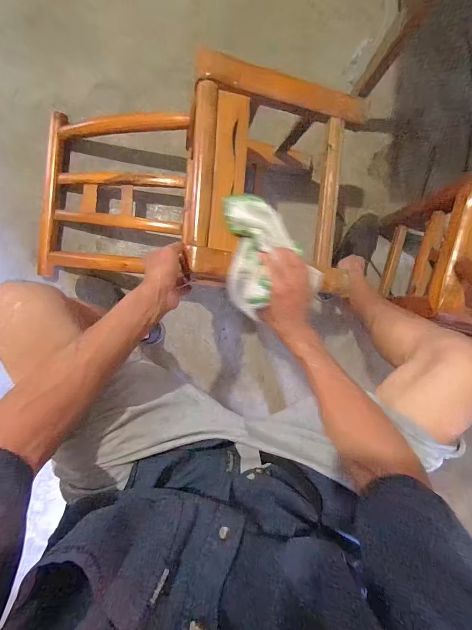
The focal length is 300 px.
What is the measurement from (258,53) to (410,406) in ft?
3.22

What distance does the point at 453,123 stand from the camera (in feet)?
2.81

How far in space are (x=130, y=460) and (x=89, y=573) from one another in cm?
18.5

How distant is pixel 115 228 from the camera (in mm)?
792

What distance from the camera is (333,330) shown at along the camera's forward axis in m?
0.86

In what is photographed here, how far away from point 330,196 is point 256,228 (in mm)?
170

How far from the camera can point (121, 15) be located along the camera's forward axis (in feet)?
2.42

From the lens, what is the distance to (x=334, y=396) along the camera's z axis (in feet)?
1.31

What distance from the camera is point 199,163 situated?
0.53m

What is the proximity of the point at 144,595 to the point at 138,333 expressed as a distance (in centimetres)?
25.8

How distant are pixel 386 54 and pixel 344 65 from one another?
0.23 meters

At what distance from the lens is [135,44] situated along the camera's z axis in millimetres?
783

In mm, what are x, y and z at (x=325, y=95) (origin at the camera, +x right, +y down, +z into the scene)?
(165, -404, 560)

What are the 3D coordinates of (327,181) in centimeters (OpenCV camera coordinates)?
(17.3, -25.4, 57.7)

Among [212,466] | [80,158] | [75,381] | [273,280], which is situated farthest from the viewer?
[80,158]

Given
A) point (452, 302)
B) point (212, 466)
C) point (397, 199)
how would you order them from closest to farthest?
point (212, 466) < point (452, 302) < point (397, 199)

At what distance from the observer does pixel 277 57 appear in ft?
2.82

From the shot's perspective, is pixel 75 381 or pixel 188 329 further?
pixel 188 329

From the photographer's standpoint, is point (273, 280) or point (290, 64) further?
point (290, 64)

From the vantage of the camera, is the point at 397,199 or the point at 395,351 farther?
the point at 397,199

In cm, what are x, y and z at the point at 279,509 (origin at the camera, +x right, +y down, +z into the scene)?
(5.8, 26.0, 39.7)

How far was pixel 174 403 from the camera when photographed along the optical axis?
1.611 ft

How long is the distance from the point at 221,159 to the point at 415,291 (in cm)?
48.0
